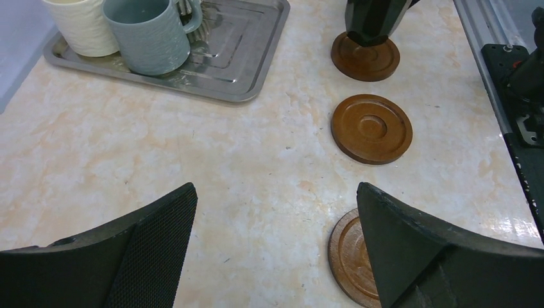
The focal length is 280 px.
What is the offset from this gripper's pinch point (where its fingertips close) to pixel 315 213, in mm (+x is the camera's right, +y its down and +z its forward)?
(46, 51, 177)

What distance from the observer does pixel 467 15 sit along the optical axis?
1.685 ft

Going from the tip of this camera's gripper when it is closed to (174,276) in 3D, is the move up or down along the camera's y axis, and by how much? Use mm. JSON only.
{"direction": "down", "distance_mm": 32}

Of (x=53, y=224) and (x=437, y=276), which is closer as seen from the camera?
(x=437, y=276)

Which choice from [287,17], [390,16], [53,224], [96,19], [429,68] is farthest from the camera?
[287,17]

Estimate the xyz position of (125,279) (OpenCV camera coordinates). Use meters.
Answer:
(-0.043, 0.035, 0.078)

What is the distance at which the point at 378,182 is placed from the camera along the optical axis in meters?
0.35

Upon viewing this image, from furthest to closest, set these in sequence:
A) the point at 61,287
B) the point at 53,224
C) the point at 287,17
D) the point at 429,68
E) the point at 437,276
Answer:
the point at 287,17
the point at 429,68
the point at 53,224
the point at 437,276
the point at 61,287

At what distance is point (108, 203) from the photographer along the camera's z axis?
324mm

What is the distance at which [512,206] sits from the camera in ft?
1.11

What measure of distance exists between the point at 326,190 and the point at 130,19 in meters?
0.37

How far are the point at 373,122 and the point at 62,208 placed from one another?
405 millimetres

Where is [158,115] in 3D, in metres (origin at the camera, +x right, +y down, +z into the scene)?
(-0.165, -0.053, 0.386)

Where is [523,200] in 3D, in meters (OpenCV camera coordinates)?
(0.308, 0.058, 0.342)

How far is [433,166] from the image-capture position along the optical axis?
14.22 inches

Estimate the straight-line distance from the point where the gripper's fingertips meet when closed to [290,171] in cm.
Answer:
20.3

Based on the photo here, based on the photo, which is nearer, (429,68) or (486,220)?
(486,220)

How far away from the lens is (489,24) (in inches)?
19.73

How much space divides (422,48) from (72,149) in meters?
0.55

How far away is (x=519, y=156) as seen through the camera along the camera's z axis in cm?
36.9

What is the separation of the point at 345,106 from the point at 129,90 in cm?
31.5

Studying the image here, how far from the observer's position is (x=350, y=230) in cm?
30.9

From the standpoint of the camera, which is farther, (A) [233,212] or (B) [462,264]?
(A) [233,212]

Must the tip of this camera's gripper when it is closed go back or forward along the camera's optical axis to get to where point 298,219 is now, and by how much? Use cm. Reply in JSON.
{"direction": "forward", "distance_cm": 17.3}

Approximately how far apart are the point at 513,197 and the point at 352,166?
204 millimetres

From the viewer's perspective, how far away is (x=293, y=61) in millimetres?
445

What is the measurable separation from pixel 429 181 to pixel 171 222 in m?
0.34
